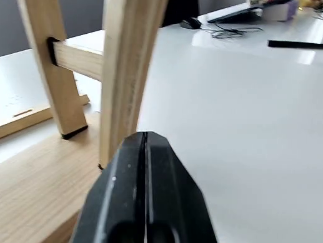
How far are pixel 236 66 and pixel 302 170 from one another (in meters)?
0.30

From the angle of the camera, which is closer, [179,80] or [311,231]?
[311,231]

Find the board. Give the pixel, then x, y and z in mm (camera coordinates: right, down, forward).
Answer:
[25,196], at (-135, 74, 180)

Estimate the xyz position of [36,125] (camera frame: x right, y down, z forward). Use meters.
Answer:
(-0.215, 0.007, 0.317)

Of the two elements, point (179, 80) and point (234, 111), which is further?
point (179, 80)

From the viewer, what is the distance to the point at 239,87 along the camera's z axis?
14.72 inches

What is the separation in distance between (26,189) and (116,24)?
0.602ft

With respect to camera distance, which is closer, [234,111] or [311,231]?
[311,231]

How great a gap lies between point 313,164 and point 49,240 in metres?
0.28

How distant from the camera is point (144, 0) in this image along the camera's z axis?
0.380ft

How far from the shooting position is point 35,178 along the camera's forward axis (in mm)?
198

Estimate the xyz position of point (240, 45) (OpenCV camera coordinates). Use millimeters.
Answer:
(231, -220, 575)

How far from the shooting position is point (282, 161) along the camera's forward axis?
0.23 m

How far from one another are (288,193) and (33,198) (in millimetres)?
252

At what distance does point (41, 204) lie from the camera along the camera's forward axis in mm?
173

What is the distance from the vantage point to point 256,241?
161 mm

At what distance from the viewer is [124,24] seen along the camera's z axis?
11.7 cm

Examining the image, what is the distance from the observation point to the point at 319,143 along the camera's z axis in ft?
0.81
